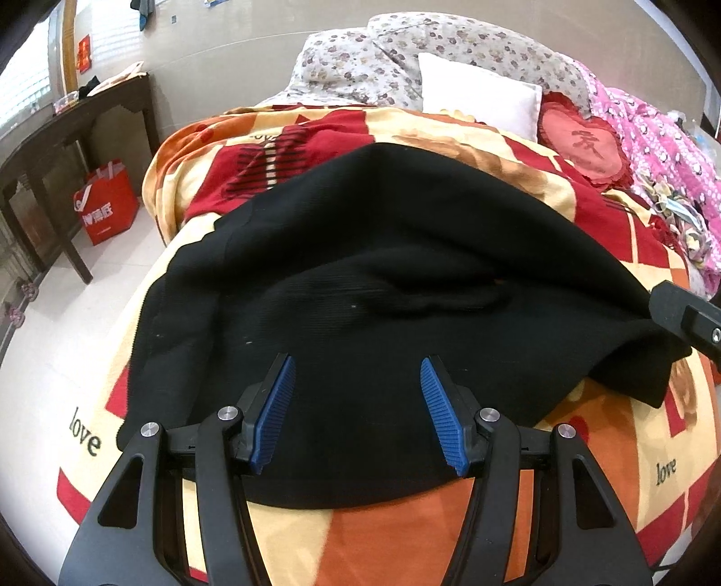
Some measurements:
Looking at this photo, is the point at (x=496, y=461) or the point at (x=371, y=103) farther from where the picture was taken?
The point at (x=371, y=103) lies farther out.
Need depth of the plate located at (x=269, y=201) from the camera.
I don't see a plate.
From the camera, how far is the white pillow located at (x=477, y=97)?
Around 580 millimeters.
